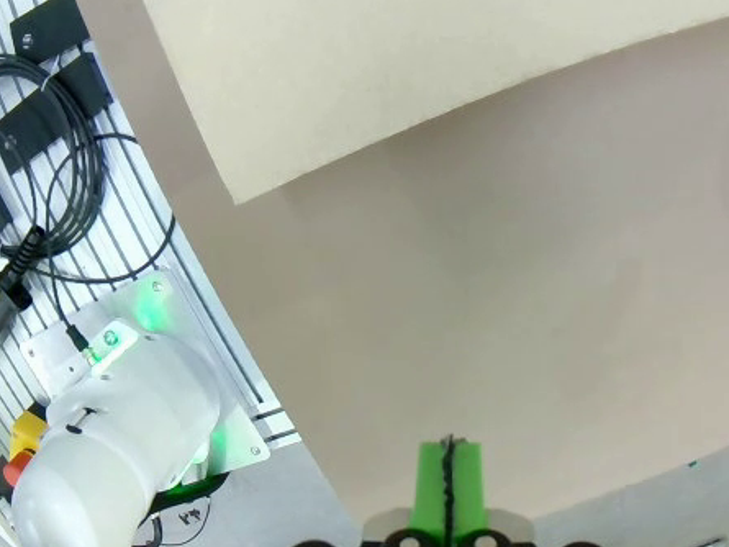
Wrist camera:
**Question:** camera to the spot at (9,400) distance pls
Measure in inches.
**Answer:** 25.9 in

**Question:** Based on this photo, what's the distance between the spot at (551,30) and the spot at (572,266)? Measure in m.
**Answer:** 0.185 m

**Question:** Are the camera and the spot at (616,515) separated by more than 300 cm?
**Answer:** no

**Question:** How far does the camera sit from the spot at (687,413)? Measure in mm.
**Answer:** 402 mm

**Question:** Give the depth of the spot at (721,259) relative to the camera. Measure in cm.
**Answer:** 36.1 cm

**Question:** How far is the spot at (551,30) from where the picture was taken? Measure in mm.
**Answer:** 234 mm

